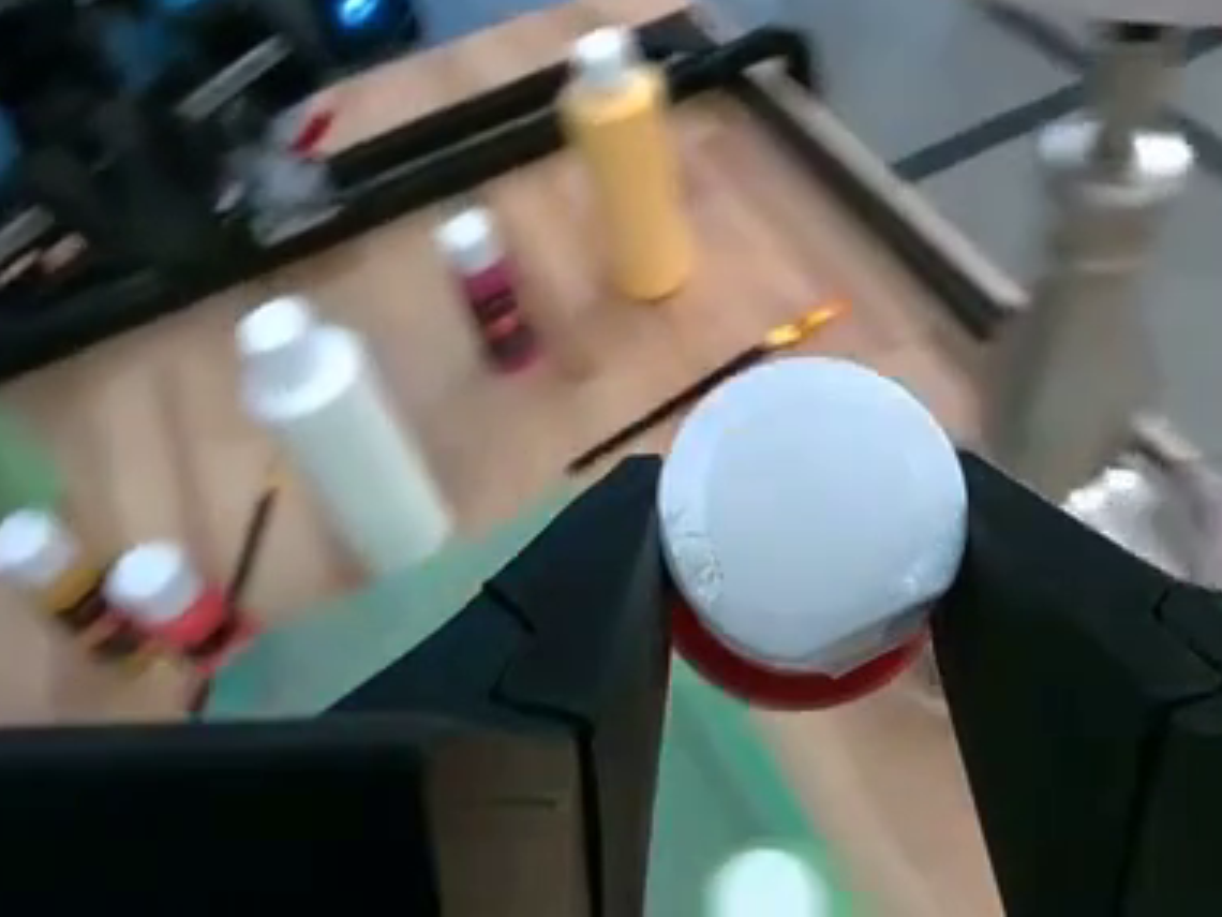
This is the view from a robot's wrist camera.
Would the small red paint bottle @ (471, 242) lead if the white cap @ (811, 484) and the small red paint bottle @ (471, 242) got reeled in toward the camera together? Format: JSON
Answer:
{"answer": "no"}
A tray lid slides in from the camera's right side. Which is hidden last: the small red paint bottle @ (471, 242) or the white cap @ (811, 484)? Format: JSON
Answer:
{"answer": "the small red paint bottle"}
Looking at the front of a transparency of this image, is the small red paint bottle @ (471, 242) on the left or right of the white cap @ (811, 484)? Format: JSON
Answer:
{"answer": "left"}
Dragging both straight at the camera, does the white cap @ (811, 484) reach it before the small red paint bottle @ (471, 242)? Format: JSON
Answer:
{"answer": "yes"}
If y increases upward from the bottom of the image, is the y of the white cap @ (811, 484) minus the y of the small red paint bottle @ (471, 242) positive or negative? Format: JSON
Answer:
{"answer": "negative"}
